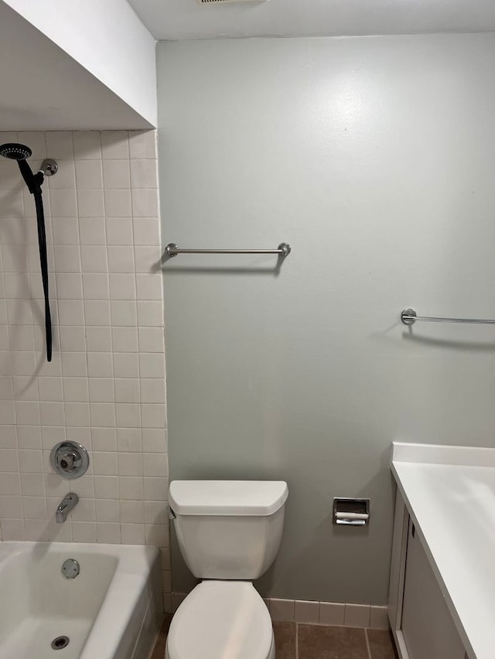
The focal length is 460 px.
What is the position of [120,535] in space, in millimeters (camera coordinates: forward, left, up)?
(1907, 533, -862)

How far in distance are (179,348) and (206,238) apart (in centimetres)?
43

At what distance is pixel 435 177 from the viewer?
1.58m

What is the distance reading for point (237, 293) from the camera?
1.71 metres

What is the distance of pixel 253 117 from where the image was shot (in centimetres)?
159

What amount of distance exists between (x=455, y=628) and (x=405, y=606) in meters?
0.58

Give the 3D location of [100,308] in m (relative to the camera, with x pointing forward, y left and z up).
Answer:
(1.74, 0.56, 0.08)

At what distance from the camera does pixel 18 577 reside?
186 centimetres

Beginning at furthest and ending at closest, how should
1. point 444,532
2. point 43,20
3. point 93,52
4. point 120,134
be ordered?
1. point 120,134
2. point 444,532
3. point 93,52
4. point 43,20

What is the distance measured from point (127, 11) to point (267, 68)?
0.49 m

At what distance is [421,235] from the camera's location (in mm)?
1622

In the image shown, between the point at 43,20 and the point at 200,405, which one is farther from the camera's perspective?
the point at 200,405

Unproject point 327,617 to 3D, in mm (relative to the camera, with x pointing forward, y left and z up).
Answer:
(1934, -340, -1225)

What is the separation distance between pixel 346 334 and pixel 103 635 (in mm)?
1284

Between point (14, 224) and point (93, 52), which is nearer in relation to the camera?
point (93, 52)

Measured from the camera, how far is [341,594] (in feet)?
6.30

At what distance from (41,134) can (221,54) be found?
70 centimetres

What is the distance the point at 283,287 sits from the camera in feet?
5.56

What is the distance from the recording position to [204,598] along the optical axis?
159cm

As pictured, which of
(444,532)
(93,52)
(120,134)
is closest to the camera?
(93,52)

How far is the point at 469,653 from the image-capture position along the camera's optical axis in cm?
100

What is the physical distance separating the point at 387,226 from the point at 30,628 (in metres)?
2.09
